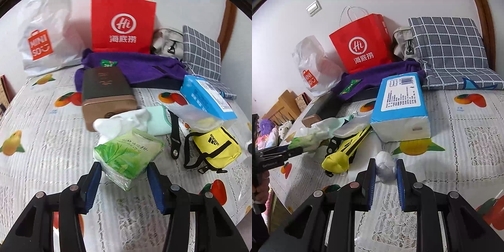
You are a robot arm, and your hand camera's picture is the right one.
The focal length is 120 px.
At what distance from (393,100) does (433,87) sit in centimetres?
13.9

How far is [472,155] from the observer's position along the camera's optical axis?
0.135 metres

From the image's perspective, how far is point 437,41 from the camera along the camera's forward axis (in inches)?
11.23

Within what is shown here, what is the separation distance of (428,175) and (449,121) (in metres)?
0.113

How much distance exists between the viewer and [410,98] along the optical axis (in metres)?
0.189

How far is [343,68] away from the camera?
1.856 feet

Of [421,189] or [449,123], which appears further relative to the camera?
[449,123]

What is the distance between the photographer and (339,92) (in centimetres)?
47.6

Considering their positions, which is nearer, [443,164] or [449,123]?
[443,164]

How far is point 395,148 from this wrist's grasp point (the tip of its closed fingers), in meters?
0.078

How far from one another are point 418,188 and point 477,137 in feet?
0.535

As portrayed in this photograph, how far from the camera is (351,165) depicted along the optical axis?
16.2 cm

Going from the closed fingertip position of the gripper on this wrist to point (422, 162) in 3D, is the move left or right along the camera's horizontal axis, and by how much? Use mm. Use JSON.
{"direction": "right", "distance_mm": 55}

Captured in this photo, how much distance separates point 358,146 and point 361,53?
44.0 cm

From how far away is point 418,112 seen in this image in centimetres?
16.2

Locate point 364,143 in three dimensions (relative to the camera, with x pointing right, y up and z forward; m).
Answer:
(-0.021, -0.027, 0.186)

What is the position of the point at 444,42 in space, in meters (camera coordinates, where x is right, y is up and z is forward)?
(0.211, 0.284, 0.278)

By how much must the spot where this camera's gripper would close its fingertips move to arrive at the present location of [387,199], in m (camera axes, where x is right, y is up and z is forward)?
(0.002, -0.059, 0.018)

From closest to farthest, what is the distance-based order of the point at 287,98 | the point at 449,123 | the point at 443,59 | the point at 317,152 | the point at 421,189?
1. the point at 421,189
2. the point at 449,123
3. the point at 317,152
4. the point at 443,59
5. the point at 287,98

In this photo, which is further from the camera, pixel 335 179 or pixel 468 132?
pixel 335 179

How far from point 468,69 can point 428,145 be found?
328 mm

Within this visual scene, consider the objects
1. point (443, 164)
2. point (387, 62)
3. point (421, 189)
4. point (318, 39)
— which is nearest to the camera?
point (421, 189)

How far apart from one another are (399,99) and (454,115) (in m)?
0.115

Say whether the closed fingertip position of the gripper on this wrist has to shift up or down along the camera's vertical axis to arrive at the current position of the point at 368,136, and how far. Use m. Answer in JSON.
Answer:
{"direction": "up", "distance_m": 0.026}

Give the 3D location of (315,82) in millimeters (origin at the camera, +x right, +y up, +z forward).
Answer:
(-312, 218, 514)

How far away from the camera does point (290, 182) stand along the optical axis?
0.766ft

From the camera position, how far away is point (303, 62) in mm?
437
